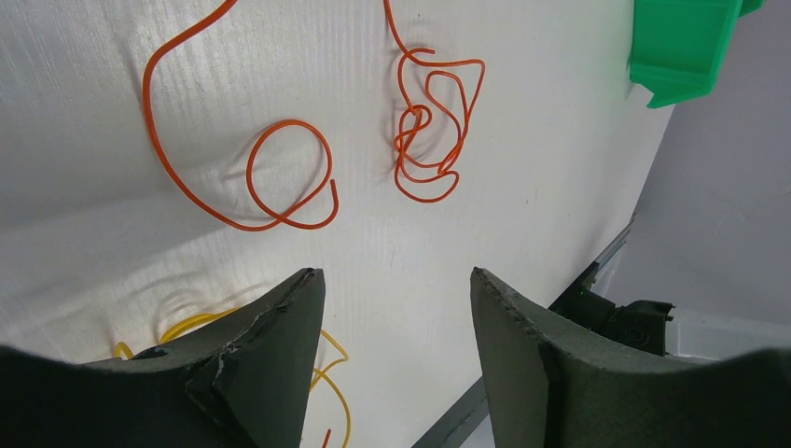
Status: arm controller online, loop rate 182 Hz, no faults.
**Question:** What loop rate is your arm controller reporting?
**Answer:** 182 Hz

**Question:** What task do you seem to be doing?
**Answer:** I seem to be handling or sorting pieces of cord, though nothing is clearly gripped yet.

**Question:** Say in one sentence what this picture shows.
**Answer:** It shows a gripper's two dark fingers above a light tabletop with orange and yellow cords on it and a green plastic object in the corner.

**Question:** Please estimate the fingertips' distance from the point @ (417, 113).
**Answer:** around 0.095 metres

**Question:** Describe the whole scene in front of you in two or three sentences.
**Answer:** Two dark gripper fingers reach in over a pale, smooth surface. Orange cords lie on it, one in a loose loop and another in a tangled bunch, with yellow cord partly hidden near the left finger. A green plastic object sits in the upper right corner, and some dark equipment is visible beyond the surface's edge.

